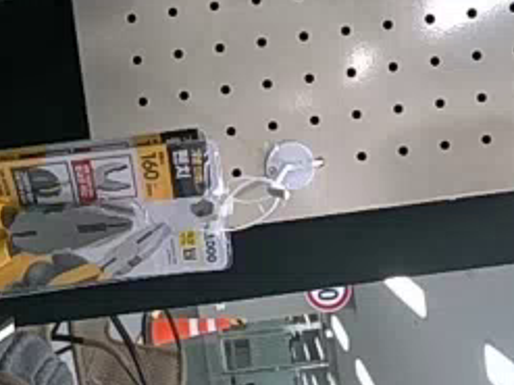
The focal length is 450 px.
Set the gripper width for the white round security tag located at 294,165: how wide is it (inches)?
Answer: 1.3 inches
